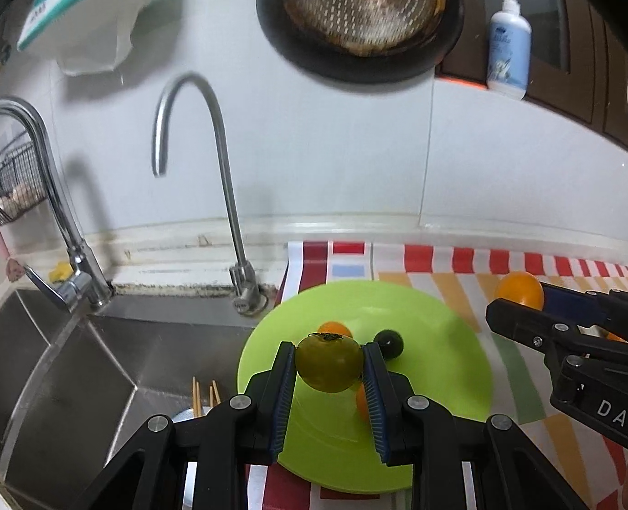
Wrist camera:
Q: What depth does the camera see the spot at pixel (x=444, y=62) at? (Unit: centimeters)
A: 29.6 centimeters from the camera.
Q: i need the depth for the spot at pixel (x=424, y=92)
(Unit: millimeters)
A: Looks like 271 millimeters.
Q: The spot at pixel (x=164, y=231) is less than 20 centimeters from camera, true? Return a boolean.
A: False
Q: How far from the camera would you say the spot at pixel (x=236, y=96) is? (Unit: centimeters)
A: I'd say 28.9 centimeters.
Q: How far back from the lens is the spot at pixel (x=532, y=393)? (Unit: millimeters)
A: 180 millimeters.
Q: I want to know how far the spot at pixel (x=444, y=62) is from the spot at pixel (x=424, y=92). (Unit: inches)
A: It's about 4.0 inches.
